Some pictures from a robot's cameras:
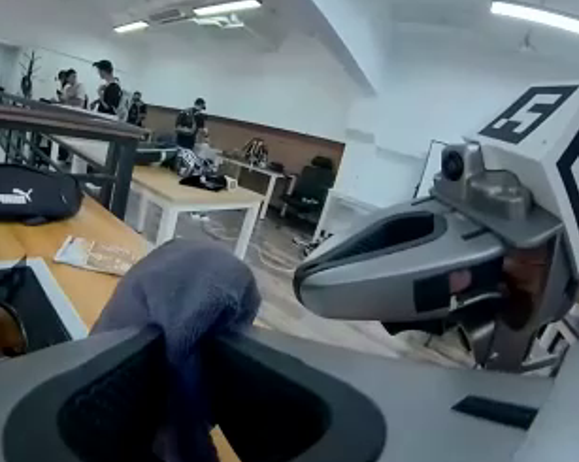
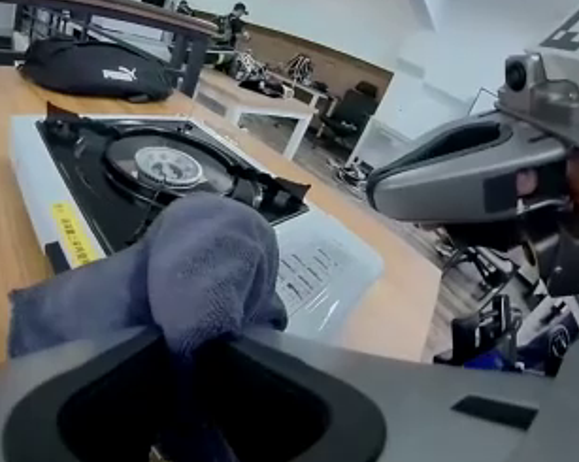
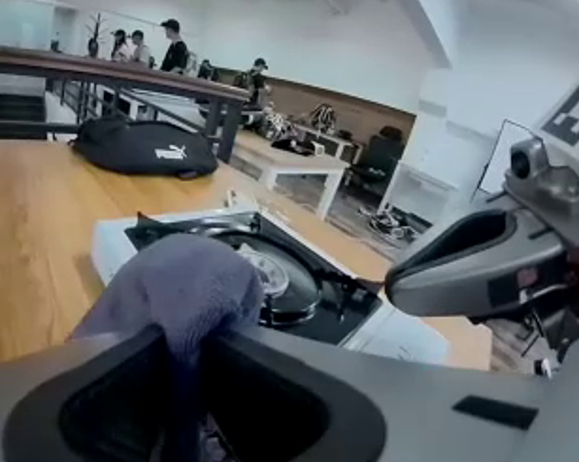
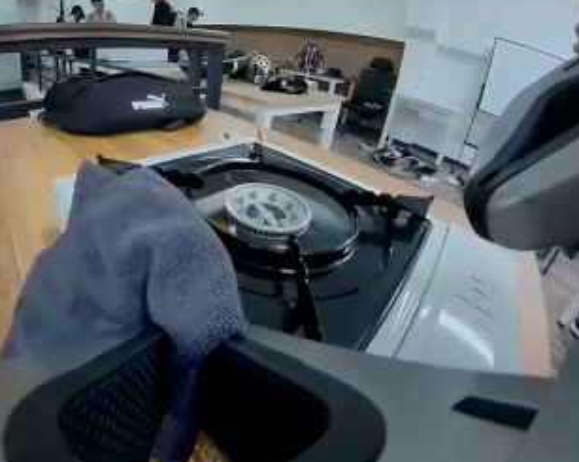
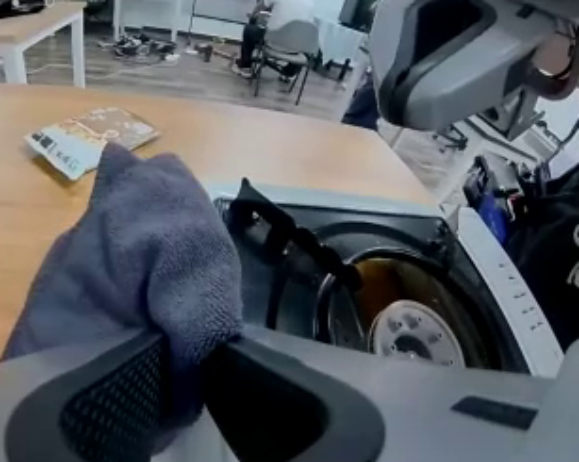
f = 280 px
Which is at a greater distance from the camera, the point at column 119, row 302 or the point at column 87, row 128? the point at column 87, row 128
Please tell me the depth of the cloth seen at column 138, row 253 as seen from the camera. approximately 0.10 m
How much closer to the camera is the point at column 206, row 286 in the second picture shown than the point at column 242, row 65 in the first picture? 4.33 m
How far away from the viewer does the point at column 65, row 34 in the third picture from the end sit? approximately 3.39 m
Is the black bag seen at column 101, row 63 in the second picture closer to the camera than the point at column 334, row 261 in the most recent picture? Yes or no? no
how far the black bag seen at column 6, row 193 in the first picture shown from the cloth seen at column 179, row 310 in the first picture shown approximately 0.63 m
